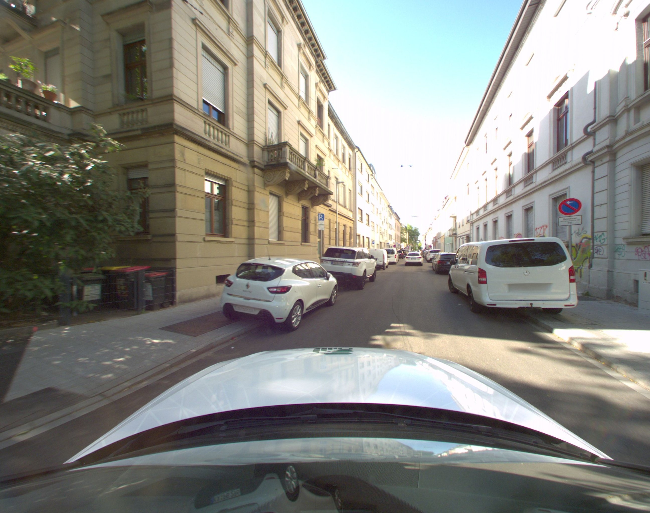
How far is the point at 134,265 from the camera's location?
278 inches

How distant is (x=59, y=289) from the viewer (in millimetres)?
4589

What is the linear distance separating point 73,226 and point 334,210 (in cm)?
1663

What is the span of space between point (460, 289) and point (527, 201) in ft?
26.8

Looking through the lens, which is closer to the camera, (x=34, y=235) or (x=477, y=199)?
(x=34, y=235)

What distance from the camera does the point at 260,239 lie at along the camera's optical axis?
974 cm

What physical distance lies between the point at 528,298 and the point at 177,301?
28.3 ft

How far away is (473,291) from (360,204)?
2372 centimetres

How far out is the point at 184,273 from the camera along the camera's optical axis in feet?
22.3

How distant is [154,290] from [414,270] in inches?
684

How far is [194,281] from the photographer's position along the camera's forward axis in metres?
7.09

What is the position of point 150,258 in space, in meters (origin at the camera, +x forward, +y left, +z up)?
(7.00, 5.16, -0.10)

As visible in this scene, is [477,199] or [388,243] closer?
[477,199]

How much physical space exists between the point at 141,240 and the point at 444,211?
5608 centimetres

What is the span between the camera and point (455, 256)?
9015 millimetres

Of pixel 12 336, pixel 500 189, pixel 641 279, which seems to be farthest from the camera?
pixel 500 189

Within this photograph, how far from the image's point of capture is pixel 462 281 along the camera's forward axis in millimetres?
7500

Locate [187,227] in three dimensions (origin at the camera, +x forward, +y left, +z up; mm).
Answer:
(7033, 4094, 793)

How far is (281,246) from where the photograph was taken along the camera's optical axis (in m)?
11.3

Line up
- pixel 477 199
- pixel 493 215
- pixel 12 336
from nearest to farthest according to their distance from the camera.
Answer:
1. pixel 12 336
2. pixel 493 215
3. pixel 477 199

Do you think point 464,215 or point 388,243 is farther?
point 388,243

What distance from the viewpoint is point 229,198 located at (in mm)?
8669

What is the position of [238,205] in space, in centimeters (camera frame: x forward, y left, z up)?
(897, 334, 182)
